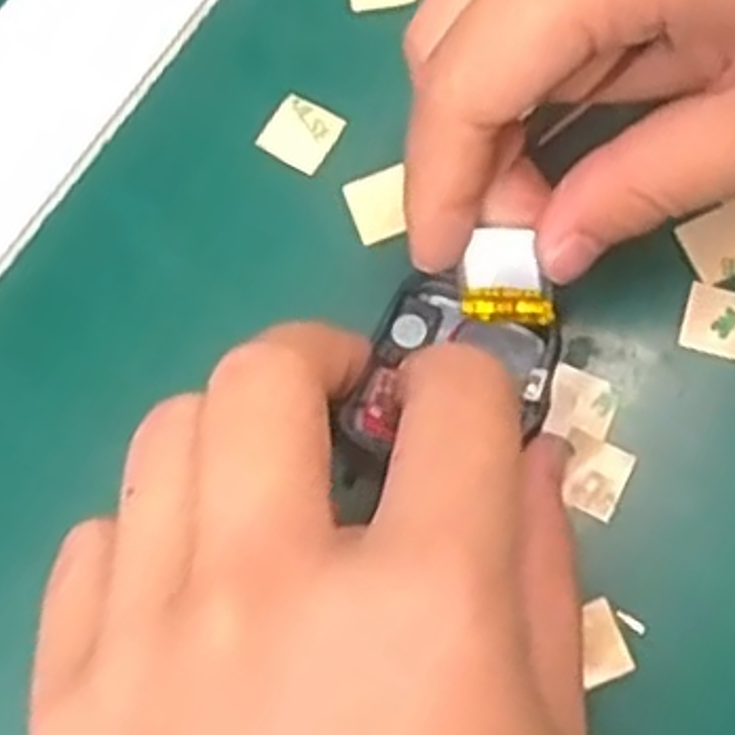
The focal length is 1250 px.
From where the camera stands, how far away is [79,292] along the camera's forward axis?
0.926ft

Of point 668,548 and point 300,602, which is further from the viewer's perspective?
point 668,548

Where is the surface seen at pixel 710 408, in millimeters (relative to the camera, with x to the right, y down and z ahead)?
(73, 9, 263)

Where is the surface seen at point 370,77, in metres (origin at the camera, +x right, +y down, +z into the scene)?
(0.001, -0.067, 0.284)

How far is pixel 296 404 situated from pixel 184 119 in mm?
106

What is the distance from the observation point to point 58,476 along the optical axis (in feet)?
0.908

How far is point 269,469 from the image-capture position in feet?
0.627

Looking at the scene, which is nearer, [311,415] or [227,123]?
[311,415]

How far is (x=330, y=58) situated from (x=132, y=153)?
0.050 m

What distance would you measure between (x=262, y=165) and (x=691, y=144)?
10.3cm

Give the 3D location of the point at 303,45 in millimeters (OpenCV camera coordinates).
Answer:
(-15, -75, 289)

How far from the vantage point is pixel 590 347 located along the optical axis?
267mm

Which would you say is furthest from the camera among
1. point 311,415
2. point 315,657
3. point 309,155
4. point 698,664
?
point 309,155

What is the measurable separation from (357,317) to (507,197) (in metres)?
0.055

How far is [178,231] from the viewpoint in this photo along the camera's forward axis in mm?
285

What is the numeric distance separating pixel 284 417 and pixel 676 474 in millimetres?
100

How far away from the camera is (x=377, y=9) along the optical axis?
0.946 feet

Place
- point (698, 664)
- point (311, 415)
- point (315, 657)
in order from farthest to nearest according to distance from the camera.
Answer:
point (698, 664)
point (311, 415)
point (315, 657)

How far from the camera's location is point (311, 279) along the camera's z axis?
286 mm

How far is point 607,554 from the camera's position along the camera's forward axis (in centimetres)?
25.5

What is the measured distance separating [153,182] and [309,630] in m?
0.137

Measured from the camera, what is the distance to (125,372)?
0.929ft
